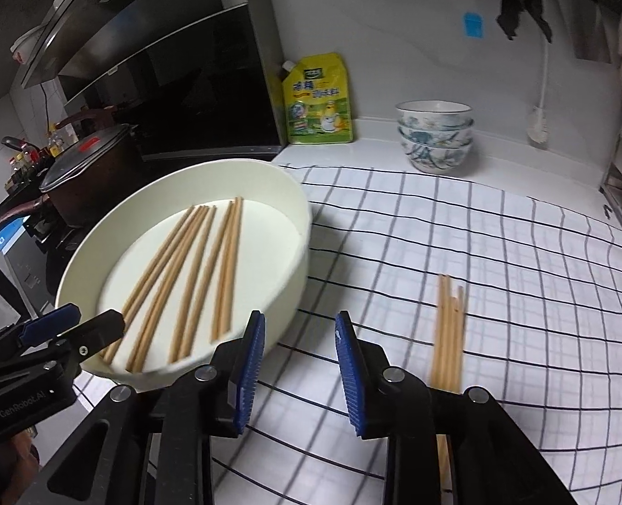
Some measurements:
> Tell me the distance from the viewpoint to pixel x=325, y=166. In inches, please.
Roughly 17.7 in.
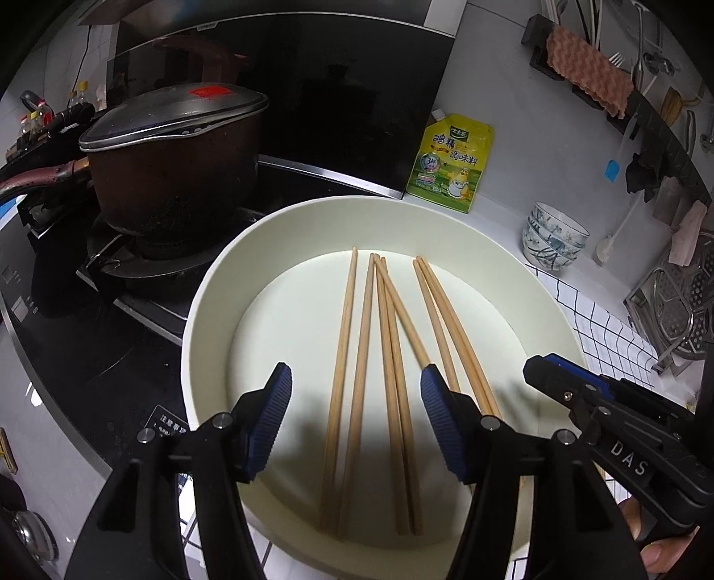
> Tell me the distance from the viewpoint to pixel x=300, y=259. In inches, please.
Roughly 9.6 in.
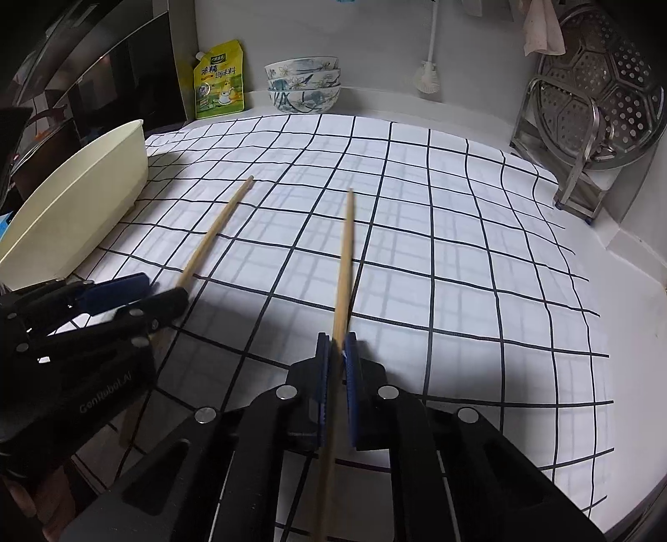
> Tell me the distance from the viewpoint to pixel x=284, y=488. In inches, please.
Roughly 3.4 in.
